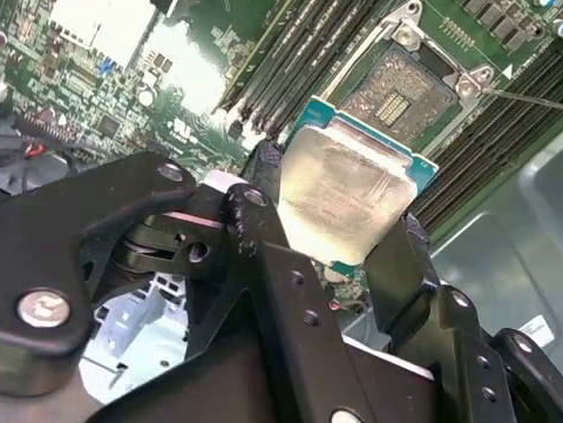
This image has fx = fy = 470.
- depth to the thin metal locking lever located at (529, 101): 26 cm
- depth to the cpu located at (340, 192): 14 cm
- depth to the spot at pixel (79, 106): 29 cm
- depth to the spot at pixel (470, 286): 27 cm
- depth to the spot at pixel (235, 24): 26 cm
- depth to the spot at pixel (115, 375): 30 cm
